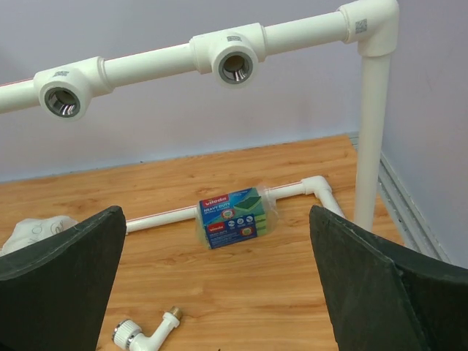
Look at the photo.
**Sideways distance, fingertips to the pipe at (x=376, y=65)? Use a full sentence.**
The arm's lateral step to align the jaws with the pipe at (x=376, y=65) is 155 mm right.

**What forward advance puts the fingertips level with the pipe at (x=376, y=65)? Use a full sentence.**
Measured along the approach axis, the fingertips are short of the pipe at (x=376, y=65) by 186 mm.

